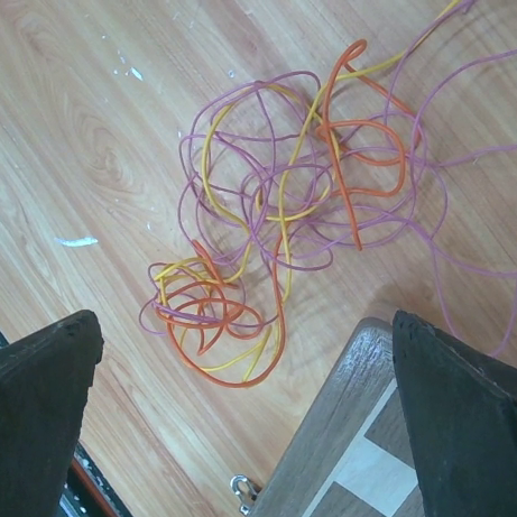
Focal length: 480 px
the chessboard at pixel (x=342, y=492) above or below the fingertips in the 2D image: Below.
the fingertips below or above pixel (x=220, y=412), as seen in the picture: Above.
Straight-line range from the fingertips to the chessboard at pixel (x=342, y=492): 12.8 centimetres.
